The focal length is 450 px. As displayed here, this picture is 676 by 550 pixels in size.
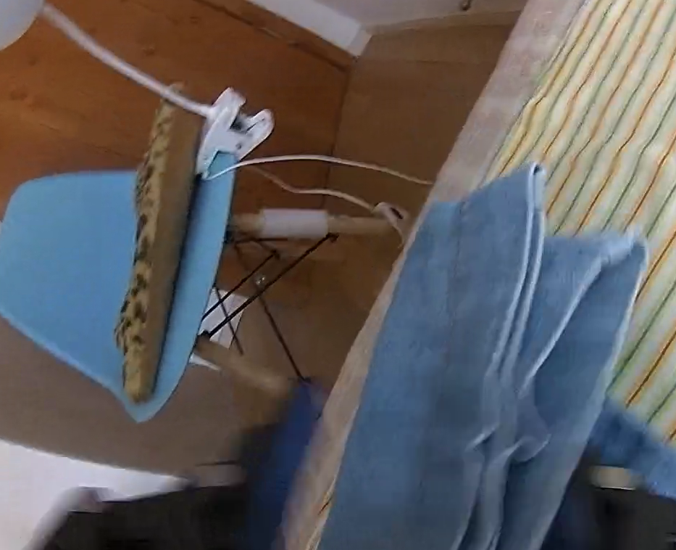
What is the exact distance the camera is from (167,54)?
3.525ft

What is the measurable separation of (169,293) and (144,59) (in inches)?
35.30

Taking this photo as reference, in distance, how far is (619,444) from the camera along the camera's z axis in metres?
0.089

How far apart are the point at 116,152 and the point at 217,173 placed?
65.2 cm

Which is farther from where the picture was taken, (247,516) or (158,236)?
(158,236)

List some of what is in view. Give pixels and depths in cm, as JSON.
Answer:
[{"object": "blue chair", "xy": [64, 267], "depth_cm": 70.8}]

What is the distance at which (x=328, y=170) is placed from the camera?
124.0 cm

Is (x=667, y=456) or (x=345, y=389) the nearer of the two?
(x=667, y=456)

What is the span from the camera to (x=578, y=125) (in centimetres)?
11.5

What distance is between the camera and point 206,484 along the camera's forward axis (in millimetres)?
76

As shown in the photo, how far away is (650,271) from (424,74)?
0.870m

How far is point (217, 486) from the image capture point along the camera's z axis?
7.5 centimetres

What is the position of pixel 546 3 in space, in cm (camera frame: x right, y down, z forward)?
(7.8, -10.9, 13.9)

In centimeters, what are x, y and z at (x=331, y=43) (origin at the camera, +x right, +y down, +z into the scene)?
(-4.3, -76.2, 134.3)

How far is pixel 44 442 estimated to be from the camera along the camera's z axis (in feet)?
2.987

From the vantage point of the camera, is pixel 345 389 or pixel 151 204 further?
pixel 151 204

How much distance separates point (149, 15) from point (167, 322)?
1.034 meters

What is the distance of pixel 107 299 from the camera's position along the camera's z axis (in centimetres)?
74.1
